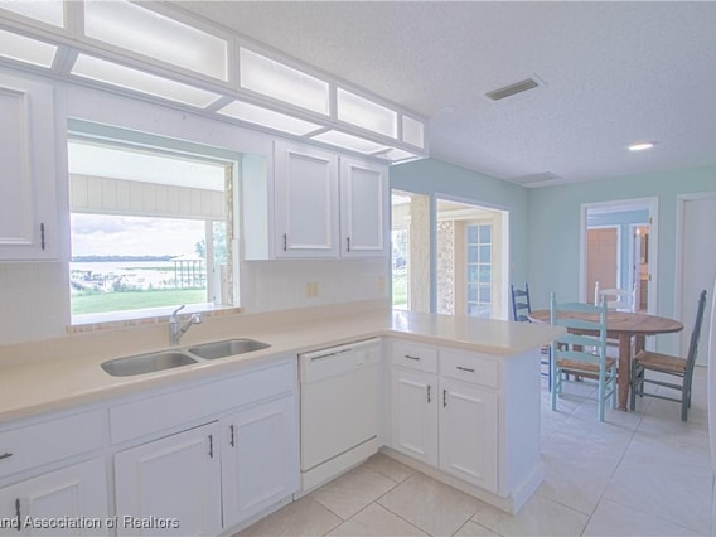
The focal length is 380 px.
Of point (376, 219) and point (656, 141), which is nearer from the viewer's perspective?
point (376, 219)

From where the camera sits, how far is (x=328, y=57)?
6.47 ft

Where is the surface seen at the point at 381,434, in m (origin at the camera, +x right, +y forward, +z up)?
(0.15, 2.46, -1.08)

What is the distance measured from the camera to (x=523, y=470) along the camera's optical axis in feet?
6.85

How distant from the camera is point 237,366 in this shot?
5.68 feet

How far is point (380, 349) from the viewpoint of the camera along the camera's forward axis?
7.91 feet

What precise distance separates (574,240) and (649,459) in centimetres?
351

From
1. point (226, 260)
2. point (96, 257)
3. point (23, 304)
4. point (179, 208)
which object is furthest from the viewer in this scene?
point (179, 208)

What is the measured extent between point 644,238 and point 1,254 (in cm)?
944

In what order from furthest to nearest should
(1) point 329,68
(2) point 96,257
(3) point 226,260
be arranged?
(2) point 96,257 > (3) point 226,260 > (1) point 329,68

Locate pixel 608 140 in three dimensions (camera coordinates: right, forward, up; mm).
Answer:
(2233, 3407, 1144)

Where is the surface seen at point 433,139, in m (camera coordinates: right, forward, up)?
(0.67, 3.39, 1.16)

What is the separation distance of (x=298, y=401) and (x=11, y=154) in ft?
5.40

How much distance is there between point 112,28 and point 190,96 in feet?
1.42

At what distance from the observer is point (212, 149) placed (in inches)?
91.5

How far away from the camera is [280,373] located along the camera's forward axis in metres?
1.92

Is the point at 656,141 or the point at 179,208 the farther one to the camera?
the point at 179,208

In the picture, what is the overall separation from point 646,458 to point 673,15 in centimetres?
252

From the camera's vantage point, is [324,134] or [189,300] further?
[189,300]

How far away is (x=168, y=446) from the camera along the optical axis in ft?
5.05

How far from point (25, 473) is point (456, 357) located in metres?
1.86

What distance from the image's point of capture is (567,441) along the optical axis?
8.89ft

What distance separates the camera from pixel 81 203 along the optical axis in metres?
3.86
